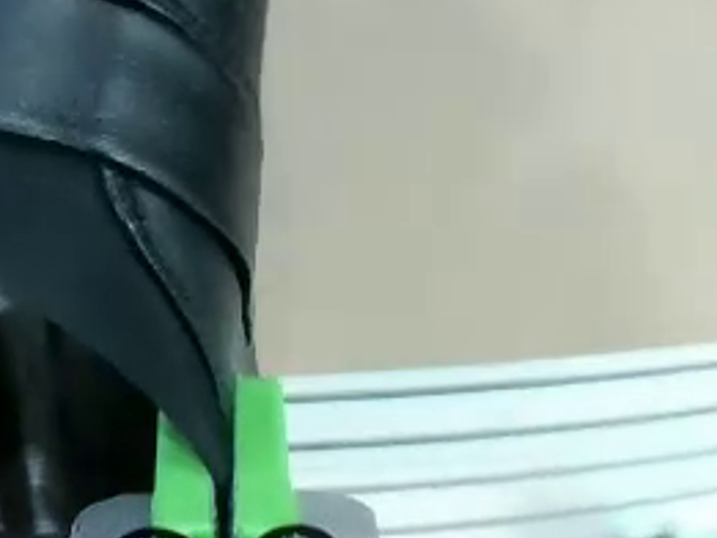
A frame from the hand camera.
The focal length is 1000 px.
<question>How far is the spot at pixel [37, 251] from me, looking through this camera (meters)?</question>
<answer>Roughly 0.108 meters.</answer>
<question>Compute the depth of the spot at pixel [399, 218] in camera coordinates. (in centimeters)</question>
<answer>37.3 centimeters from the camera.</answer>
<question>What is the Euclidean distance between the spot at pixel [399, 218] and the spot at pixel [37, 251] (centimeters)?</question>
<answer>Close to 27.0 centimeters.</answer>
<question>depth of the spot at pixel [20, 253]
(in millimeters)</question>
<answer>Somewhere near 107 millimeters.</answer>
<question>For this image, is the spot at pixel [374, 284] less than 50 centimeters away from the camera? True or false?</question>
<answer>true</answer>
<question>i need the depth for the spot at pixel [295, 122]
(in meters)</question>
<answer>About 0.353 meters.</answer>
